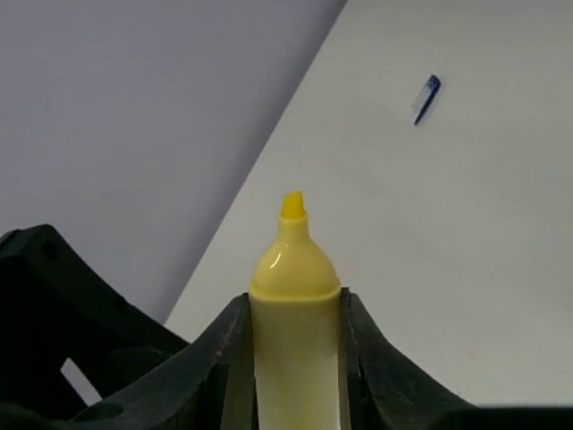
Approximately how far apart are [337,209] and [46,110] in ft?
0.99

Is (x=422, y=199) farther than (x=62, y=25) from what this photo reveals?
No

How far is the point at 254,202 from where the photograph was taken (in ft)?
2.04

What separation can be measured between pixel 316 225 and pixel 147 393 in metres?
0.45

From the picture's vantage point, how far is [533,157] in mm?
386

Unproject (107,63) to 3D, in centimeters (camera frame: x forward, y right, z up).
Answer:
(56.6, -18.1, 15.3)

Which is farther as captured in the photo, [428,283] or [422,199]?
[422,199]

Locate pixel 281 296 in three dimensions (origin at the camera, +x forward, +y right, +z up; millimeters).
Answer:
(133, -1, -20)

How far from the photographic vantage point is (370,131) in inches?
20.83

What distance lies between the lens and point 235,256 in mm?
607

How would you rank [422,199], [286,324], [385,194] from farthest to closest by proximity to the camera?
[385,194], [422,199], [286,324]

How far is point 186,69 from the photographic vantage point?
60.8cm

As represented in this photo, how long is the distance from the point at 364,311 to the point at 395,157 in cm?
37.9

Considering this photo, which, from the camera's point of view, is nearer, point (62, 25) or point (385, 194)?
point (385, 194)

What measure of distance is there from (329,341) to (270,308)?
2.0 cm

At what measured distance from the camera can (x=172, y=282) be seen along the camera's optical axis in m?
0.68

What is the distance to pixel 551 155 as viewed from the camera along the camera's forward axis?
376 mm

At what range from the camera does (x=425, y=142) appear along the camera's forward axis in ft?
1.54

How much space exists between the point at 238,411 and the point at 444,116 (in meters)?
0.41

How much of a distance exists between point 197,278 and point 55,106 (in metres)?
0.24

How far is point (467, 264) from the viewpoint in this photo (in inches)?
15.29

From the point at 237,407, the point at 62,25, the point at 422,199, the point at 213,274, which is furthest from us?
the point at 213,274

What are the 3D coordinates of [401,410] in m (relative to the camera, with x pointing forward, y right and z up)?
(0.071, 0.015, -0.026)
